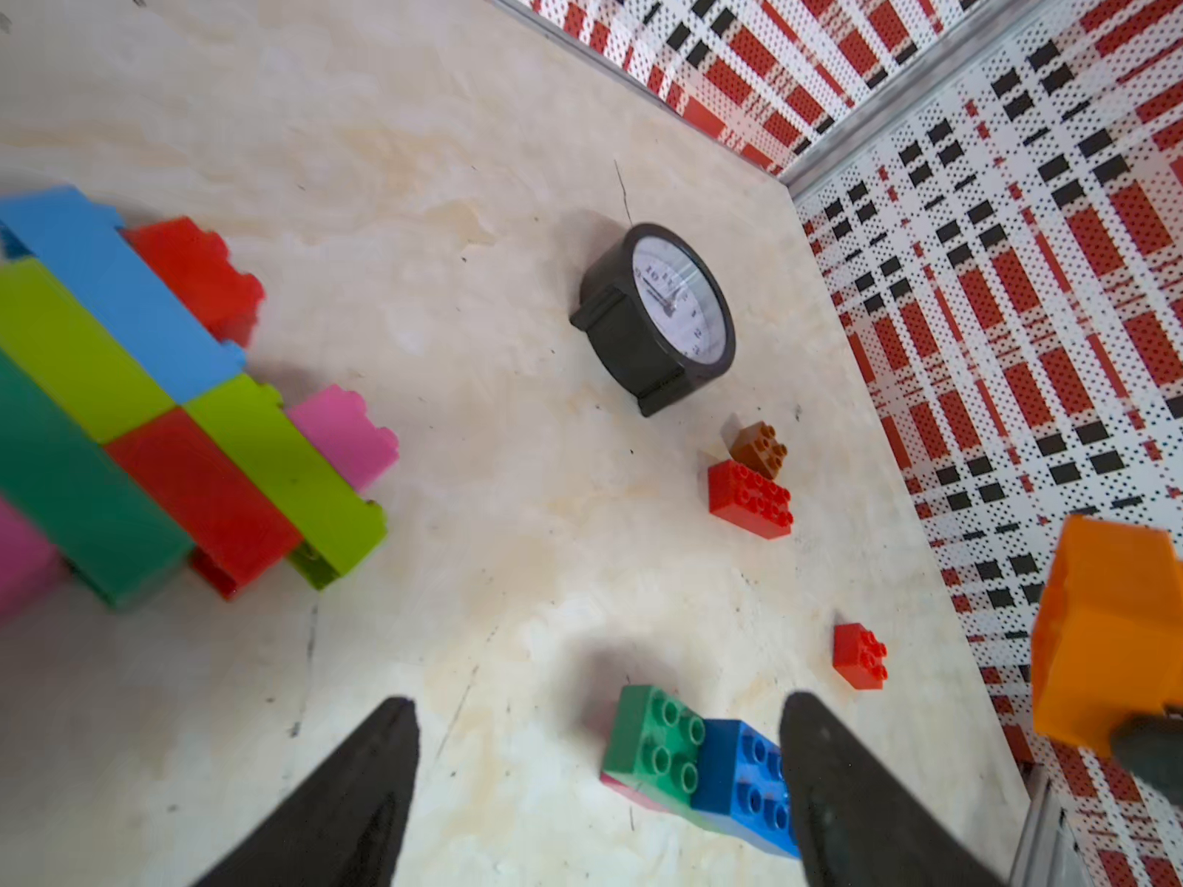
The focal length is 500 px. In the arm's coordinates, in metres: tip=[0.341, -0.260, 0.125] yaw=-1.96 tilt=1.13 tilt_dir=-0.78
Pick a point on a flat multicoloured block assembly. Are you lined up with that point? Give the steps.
Flat multicoloured block assembly: pixel (111, 414)
Where the gripper would land, going straight down: (390, 732)
Gap right in the picture ≈ -0.097 m
Gap up in the picture ≈ 0.066 m
Picture right, in the arm's axes = (cos(yaw), sin(yaw)) = (cos(-1.96), sin(-1.96)) = (-0.379, -0.925)
Picture up, in the arm's axes = (-sin(yaw), cos(yaw)) = (0.925, -0.379)
Move = gap right · picture right + gap up · picture up = -0.097 · (-0.379, -0.925) + 0.066 · (0.925, -0.379) = (0.098, 0.065) m
Target = tip + move = (0.341, -0.260) + (0.098, 0.065) = (0.439, -0.195) m
Distance to move = √(0.098² + 0.065²) = 0.118 m
Lined up (within 0.02 m)? 0.118 ≥ 0.02, so no
